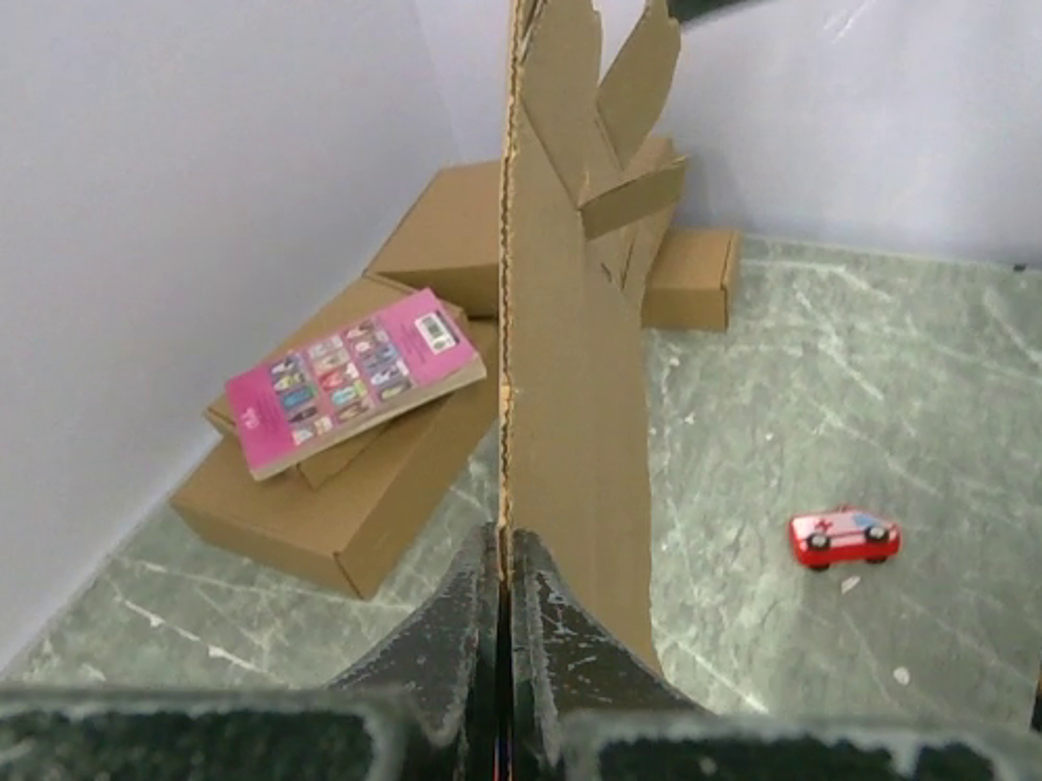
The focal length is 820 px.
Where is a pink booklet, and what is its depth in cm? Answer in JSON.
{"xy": [335, 387], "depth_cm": 66.6}
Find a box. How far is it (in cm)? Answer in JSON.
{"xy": [692, 280], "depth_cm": 73.7}
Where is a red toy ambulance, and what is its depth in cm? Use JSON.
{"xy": [844, 533], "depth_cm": 56.8}
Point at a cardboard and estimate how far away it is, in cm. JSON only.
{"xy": [372, 293], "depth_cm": 75.7}
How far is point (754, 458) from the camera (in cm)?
65.5
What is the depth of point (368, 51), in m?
0.86
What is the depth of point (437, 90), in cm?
96.9
